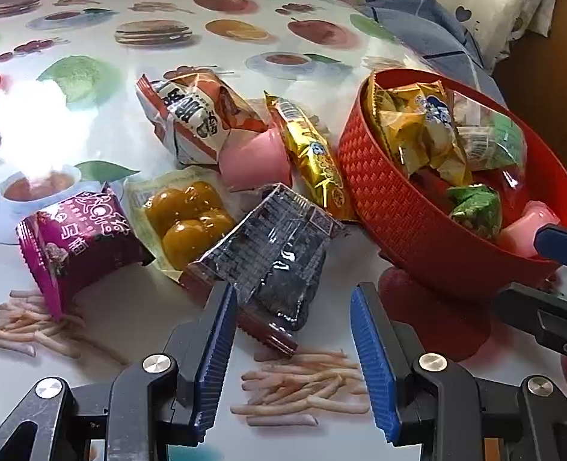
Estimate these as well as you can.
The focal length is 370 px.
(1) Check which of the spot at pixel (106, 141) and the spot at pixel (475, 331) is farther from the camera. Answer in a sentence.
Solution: The spot at pixel (106, 141) is farther.
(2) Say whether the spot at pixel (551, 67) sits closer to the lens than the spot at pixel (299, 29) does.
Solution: No.
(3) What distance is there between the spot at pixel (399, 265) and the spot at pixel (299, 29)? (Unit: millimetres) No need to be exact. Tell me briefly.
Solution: Roughly 366 millimetres in a straight line.
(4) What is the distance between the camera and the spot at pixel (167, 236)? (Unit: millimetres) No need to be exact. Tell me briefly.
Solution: 189 millimetres, roughly.
